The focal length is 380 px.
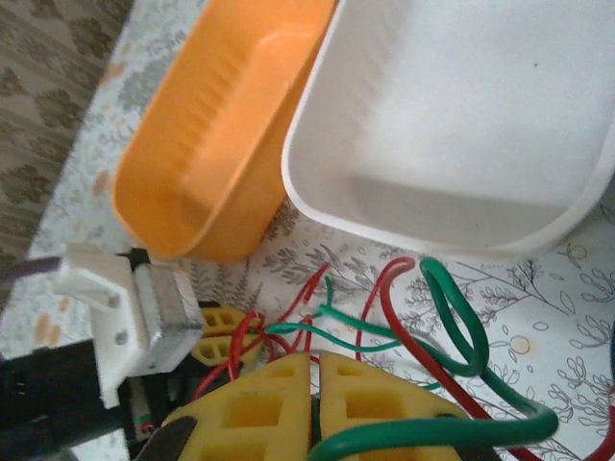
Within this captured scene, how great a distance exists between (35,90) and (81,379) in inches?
24.06

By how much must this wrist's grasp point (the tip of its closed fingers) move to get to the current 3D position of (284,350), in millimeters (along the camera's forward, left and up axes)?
(173, 19, -50)

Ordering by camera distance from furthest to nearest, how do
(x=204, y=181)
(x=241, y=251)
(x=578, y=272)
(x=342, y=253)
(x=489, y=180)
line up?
(x=204, y=181) > (x=241, y=251) > (x=342, y=253) > (x=489, y=180) > (x=578, y=272)

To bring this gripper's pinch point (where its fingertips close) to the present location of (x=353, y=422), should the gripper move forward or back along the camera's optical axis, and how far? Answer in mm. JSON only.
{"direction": "back", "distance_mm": 30}

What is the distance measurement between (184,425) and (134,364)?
0.416 feet

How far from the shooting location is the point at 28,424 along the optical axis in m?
0.185

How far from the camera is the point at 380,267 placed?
244 mm

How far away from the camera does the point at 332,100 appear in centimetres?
24.6

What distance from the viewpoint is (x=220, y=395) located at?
0.230ft

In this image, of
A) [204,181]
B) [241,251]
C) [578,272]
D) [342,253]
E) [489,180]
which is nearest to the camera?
[578,272]

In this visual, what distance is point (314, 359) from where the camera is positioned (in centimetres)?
24.8

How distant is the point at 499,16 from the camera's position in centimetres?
24.3

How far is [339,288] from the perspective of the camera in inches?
10.07

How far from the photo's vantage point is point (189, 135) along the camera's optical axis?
0.374 meters

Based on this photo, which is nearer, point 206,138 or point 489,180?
point 489,180

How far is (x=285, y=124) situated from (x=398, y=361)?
0.169 metres

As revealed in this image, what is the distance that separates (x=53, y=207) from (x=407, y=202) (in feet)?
1.850

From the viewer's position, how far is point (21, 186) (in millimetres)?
620

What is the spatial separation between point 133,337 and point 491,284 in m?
0.183

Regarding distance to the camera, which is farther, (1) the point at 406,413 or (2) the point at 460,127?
(2) the point at 460,127

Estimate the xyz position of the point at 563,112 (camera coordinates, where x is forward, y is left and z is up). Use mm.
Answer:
(205, -140, 65)

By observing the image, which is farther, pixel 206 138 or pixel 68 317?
pixel 68 317

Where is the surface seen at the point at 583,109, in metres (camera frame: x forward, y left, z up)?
(0.199, -0.147, 0.065)

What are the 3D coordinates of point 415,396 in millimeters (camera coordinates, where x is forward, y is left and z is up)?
(68, -19, -30)

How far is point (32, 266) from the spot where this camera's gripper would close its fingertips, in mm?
142

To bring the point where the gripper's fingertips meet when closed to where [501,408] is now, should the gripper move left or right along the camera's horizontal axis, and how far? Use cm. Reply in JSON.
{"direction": "right", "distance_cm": 9.4}

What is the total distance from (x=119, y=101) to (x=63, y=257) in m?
0.464
